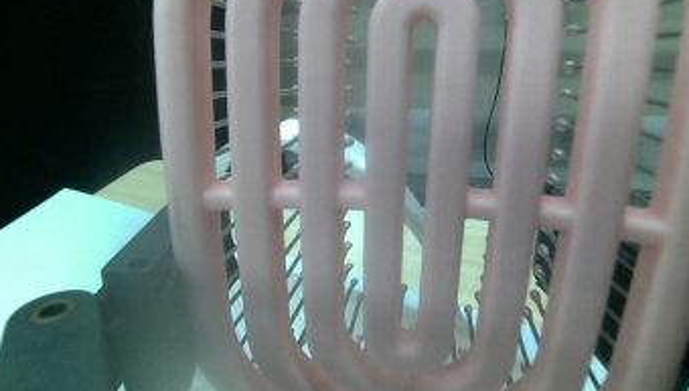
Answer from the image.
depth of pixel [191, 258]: 7.3 centimeters
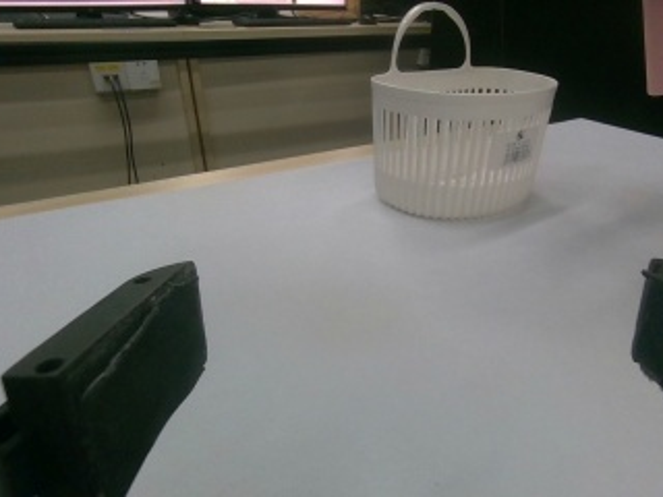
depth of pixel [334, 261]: 31.2 centimeters
